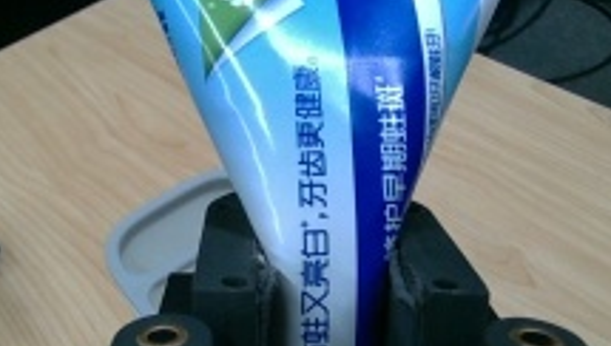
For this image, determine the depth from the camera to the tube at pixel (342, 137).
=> From where the picture was taken, the tube at pixel (342, 137) is about 84 millimetres away.
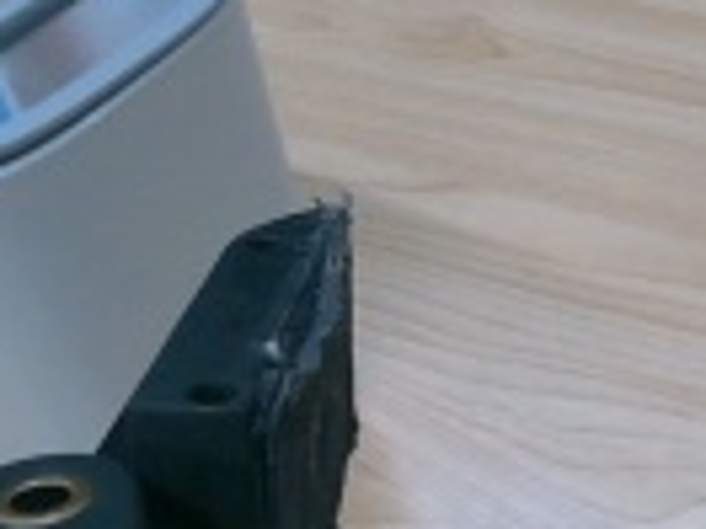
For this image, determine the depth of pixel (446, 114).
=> From where the picture was taken, pixel (446, 114) is about 353 millimetres away.
